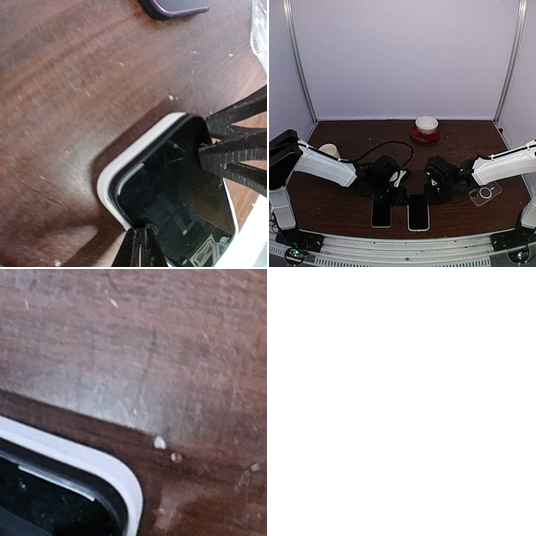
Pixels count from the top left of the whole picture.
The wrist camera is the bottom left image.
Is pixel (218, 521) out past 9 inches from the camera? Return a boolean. False
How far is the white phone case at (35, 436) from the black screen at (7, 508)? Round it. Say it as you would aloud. One inch.
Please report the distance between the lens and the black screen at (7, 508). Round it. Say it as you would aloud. Four inches.
